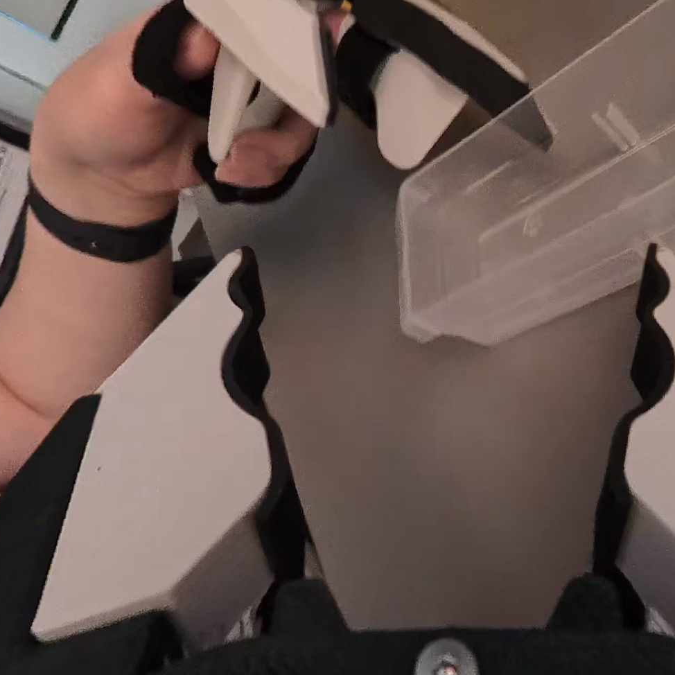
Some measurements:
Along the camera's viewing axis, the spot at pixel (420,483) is 20 cm out.
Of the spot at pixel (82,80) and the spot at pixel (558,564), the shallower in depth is the spot at pixel (558,564).
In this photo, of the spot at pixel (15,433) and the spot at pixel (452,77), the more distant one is the spot at pixel (15,433).
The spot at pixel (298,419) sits 28 cm from the camera.
